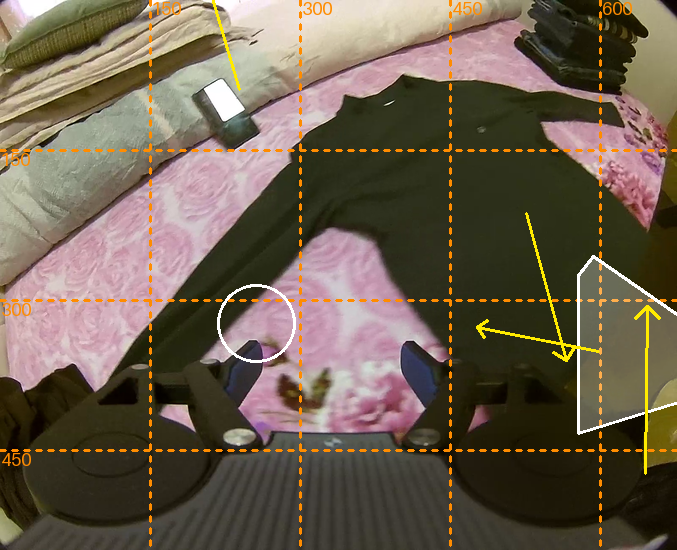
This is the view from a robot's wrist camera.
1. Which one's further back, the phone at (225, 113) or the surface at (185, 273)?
the phone at (225, 113)
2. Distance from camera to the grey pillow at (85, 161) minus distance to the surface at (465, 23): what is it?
-235 millimeters
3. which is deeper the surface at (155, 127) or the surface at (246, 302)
the surface at (155, 127)
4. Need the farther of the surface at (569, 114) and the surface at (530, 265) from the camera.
the surface at (569, 114)
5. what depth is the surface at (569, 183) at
439 millimeters
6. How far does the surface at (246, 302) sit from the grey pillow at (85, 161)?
440 millimeters
